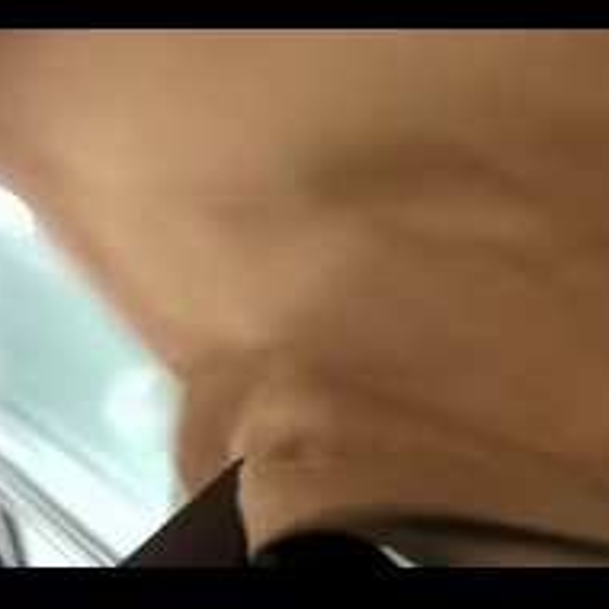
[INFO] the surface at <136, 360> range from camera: 34 centimeters.
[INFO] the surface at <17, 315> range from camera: 43 centimeters.
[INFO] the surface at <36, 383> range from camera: 44 centimeters.
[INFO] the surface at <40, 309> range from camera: 40 centimeters.
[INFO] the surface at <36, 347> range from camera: 42 centimeters.
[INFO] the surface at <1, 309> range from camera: 44 centimeters.
